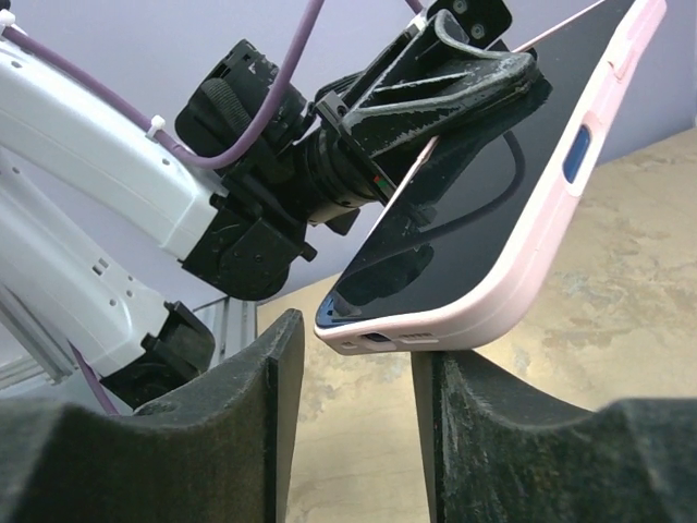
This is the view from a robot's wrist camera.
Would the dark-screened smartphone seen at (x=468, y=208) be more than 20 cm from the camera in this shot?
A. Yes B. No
B
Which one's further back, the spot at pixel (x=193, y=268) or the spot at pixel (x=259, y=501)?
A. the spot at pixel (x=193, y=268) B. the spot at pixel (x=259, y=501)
A
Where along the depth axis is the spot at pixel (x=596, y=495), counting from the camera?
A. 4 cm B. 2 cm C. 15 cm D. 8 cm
A
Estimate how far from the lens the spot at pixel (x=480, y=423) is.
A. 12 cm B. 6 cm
B
